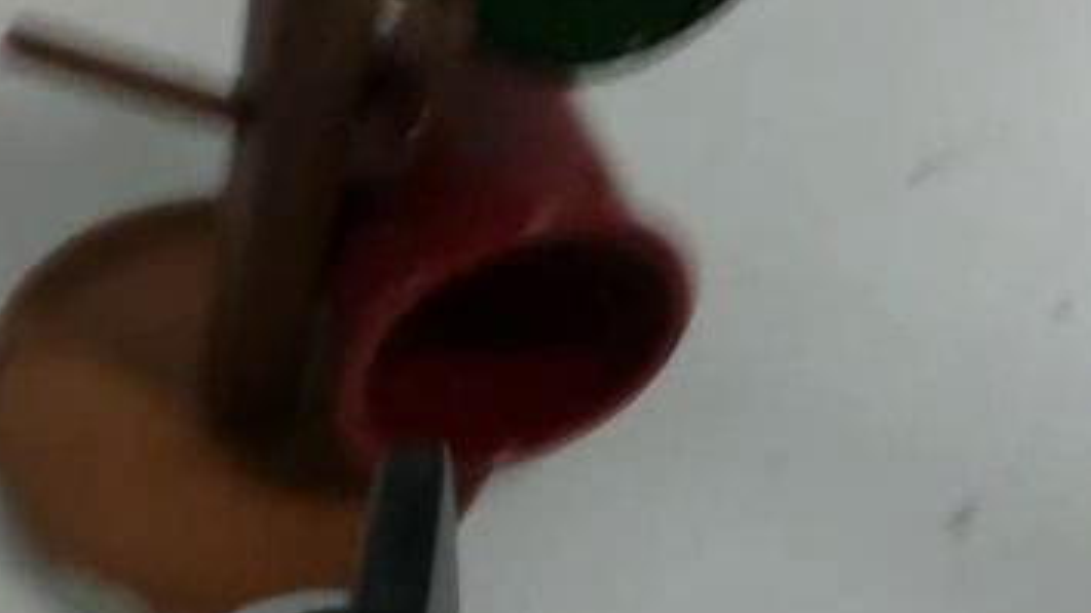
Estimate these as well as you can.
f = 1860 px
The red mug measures 8.8 centimeters across.
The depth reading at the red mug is 55.1 centimeters.
